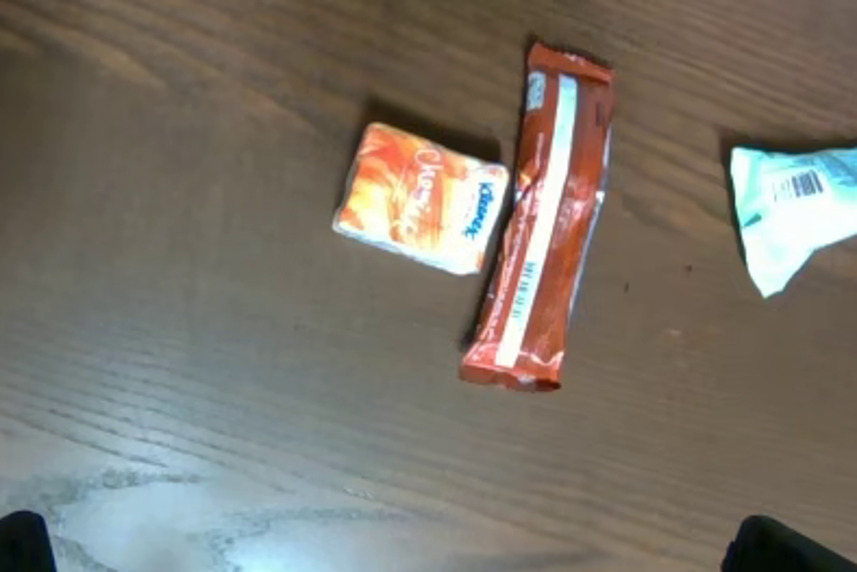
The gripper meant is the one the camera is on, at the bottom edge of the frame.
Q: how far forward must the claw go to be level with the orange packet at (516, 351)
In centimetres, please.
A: 23.3
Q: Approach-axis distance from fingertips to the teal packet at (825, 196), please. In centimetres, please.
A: 28.1
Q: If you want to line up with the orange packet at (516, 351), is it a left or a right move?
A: right
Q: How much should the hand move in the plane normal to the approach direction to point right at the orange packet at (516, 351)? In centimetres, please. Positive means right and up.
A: [6.5, -10.1]
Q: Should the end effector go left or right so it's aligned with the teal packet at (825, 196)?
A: right
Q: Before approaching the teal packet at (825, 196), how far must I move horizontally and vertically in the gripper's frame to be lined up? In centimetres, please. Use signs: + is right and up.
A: [22.8, -3.7]
